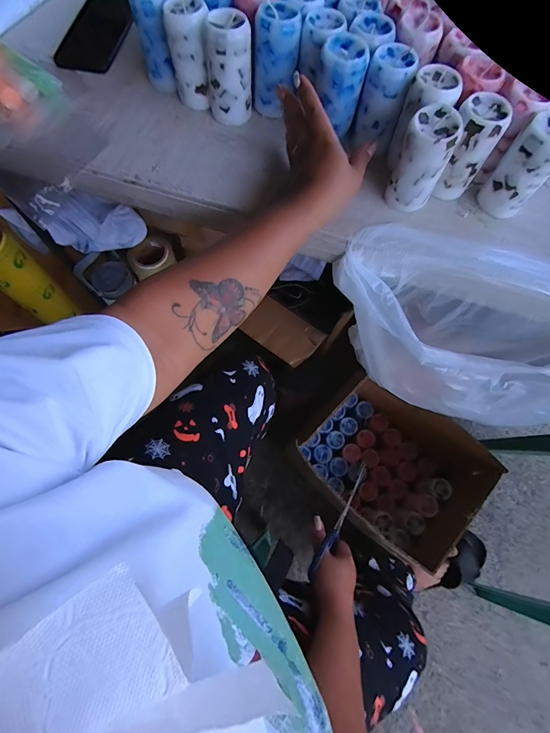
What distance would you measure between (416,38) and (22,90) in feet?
1.542

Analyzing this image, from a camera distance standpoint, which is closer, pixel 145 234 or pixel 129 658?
pixel 129 658

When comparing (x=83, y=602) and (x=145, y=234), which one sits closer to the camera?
(x=83, y=602)

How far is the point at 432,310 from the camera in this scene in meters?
0.465

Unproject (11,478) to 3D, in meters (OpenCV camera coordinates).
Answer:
(-0.120, 0.051, 0.160)

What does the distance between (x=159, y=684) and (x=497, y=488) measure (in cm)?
119.1

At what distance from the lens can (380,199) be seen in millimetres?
423

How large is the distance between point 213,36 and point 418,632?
31.87 inches

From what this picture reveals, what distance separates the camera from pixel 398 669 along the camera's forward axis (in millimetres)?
478

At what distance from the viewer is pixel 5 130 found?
1.394 ft

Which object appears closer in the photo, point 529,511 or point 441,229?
point 441,229

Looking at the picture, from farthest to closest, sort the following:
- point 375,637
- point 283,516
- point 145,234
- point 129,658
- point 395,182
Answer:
point 283,516 > point 145,234 > point 375,637 > point 395,182 > point 129,658

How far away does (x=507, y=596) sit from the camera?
83.6 cm

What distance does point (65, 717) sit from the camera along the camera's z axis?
3.82 inches

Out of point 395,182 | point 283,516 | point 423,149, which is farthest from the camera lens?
point 283,516

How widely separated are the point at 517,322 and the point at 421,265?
0.145m

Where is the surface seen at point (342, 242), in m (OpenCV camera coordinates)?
(0.078, -0.143, 0.410)

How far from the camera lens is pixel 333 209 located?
363mm

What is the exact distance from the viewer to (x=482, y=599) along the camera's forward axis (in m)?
0.934

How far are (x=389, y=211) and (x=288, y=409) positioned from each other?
2.171 ft

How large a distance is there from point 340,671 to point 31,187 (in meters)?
0.690

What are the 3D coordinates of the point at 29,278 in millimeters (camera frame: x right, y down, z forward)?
(-561, -201, 807)

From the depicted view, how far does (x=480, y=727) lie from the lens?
2.838ft
